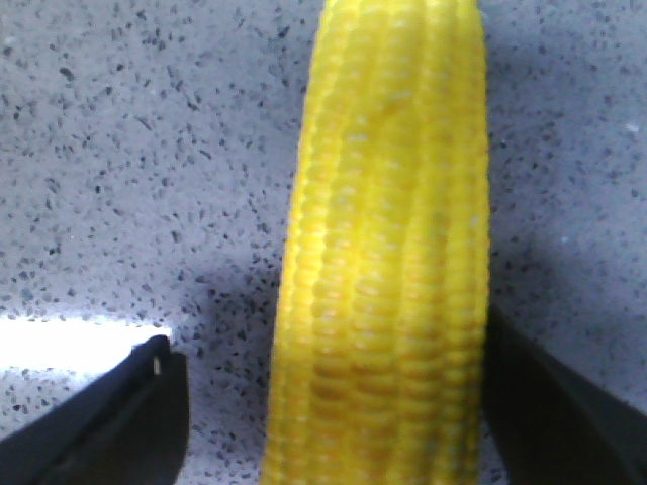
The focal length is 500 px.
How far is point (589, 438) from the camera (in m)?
0.073
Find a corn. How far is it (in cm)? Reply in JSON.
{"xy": [376, 381], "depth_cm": 9.8}
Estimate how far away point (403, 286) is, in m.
0.100
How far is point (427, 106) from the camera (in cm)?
10.4
